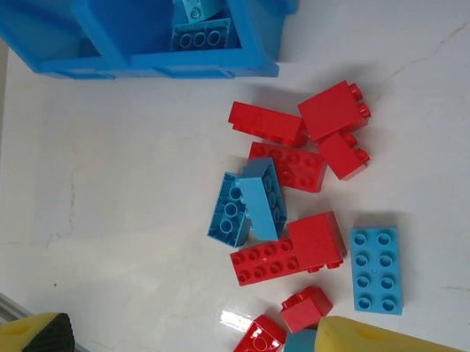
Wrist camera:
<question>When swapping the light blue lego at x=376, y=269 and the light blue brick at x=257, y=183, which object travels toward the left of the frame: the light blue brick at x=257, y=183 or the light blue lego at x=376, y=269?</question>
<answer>the light blue lego</answer>
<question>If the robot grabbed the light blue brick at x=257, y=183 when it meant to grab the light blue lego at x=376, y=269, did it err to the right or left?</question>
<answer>left</answer>
